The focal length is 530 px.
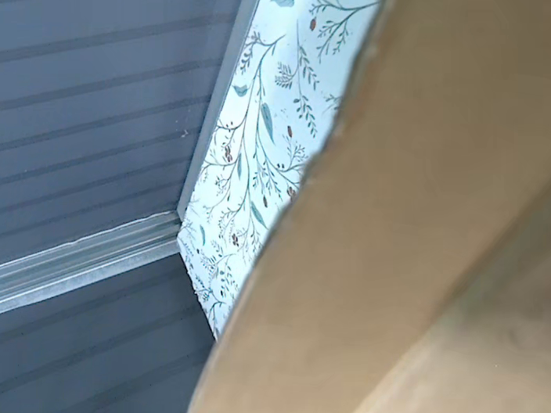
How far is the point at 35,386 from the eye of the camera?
640mm

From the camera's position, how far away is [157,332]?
28.43 inches

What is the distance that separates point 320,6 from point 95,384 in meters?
0.530

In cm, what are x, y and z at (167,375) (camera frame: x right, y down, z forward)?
(-14.8, 20.5, 70.0)

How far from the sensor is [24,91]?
0.421m

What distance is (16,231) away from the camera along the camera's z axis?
602 mm

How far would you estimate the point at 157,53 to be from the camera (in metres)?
0.468

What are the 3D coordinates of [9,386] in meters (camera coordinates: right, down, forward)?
(-0.328, 0.205, 0.629)

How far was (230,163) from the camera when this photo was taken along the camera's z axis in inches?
20.64

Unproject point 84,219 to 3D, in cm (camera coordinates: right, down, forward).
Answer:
(-25.1, 1.5, 66.2)

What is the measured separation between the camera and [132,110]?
0.521 m

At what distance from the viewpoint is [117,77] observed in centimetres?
46.7

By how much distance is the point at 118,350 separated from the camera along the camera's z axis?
693 mm

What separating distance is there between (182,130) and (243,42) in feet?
0.611
